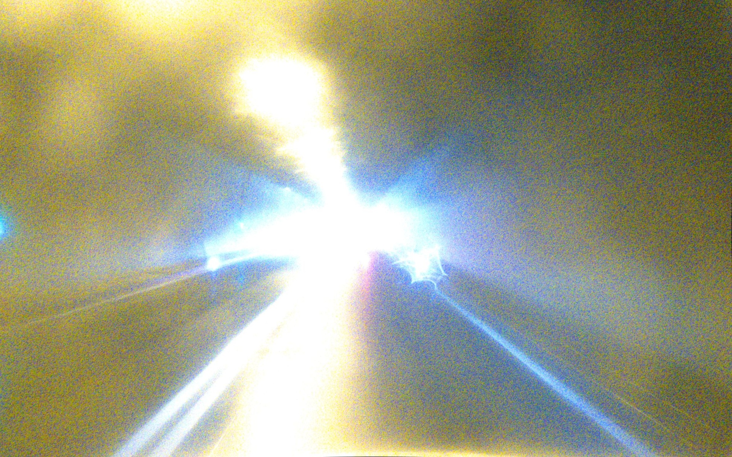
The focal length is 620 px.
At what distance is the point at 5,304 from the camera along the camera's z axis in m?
11.2

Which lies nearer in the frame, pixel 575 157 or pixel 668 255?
pixel 668 255

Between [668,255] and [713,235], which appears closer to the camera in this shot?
[713,235]

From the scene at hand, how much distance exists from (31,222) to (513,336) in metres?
9.81

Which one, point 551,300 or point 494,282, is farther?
point 494,282

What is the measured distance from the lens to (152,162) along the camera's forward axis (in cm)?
1976

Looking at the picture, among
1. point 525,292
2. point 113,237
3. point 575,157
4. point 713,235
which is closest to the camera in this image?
point 713,235

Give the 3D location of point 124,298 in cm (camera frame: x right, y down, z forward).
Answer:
(-529, 150, 1318)

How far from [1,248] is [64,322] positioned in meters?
2.23

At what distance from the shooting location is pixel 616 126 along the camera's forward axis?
8.80 m

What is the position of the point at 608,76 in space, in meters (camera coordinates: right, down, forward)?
(3.36, -2.01, 8.75)

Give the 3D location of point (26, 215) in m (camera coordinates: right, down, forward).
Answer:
(-6.95, -0.17, 12.38)

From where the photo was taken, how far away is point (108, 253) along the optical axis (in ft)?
54.1

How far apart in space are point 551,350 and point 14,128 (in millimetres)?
10507

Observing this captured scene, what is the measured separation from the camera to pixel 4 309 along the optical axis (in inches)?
427

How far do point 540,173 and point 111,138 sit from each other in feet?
35.9

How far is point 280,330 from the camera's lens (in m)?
9.40

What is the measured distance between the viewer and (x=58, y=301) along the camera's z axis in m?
13.4

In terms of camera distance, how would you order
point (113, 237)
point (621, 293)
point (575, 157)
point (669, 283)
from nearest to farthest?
point (669, 283) < point (621, 293) < point (575, 157) < point (113, 237)

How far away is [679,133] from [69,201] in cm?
1273

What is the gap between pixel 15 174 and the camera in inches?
475

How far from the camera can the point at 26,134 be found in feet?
40.8

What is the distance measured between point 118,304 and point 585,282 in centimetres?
908
